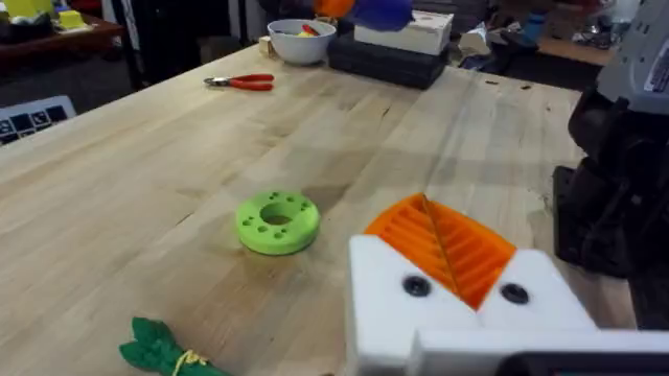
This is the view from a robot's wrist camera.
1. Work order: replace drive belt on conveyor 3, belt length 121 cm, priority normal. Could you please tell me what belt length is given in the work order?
121 cm
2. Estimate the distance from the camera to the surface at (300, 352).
30.6 cm from the camera.
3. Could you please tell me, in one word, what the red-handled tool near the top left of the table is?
Pliers
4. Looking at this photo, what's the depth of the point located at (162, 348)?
Somewhere near 28.3 cm.
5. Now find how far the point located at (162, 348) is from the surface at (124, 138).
~38.2 cm
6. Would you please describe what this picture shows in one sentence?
A white and orange gripper is held over a light wooden table with a round green part with holes, a bundle of green material tied with string, a red-handled tool, and a bowl and boxes at the far end.
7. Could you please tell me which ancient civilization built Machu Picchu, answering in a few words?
The Inca civilization
